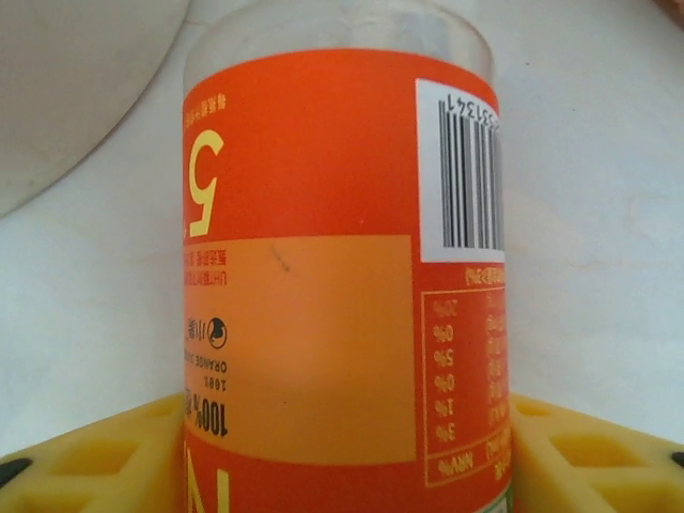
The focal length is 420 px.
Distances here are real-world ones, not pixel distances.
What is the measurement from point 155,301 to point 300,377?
0.218 ft

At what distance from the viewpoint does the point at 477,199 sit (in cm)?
7.0

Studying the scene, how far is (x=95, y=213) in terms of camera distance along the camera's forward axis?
0.367 feet

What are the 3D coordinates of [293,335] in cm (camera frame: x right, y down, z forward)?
(-0.7, 1.1, 6.0)

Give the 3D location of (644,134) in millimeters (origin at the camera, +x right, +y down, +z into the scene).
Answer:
(92, -37, 127)

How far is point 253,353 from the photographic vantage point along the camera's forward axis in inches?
2.44

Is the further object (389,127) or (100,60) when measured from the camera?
(100,60)

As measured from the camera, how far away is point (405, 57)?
6.5cm

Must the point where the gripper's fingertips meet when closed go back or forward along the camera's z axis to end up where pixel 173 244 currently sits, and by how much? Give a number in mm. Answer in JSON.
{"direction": "forward", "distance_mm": 19}

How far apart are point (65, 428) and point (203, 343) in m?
0.065

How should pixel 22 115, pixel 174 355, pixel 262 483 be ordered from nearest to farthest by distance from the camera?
1. pixel 262 483
2. pixel 22 115
3. pixel 174 355

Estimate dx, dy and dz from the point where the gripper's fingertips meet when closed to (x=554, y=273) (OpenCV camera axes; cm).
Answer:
(5.9, -3.0, 2.5)

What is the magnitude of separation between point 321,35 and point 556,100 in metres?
0.093

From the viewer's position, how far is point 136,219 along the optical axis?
11.2 cm

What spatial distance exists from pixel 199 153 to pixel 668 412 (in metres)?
0.137

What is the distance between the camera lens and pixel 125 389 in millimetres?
106

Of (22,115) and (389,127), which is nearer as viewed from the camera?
(389,127)

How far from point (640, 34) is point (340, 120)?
0.128 meters

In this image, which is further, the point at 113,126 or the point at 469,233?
the point at 113,126

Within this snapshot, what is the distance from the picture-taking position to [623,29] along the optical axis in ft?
0.432

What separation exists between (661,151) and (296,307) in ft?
0.423

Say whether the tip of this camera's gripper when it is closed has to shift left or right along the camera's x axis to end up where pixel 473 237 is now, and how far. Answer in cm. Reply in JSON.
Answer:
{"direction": "right", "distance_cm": 2.0}

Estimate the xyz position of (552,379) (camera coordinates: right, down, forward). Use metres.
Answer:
(0.057, 0.034, 0.114)

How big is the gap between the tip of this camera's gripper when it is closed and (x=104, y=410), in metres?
0.063

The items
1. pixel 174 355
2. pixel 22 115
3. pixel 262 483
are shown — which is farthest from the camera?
pixel 174 355

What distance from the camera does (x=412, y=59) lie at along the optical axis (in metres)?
0.065

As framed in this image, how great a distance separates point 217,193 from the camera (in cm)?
6.7
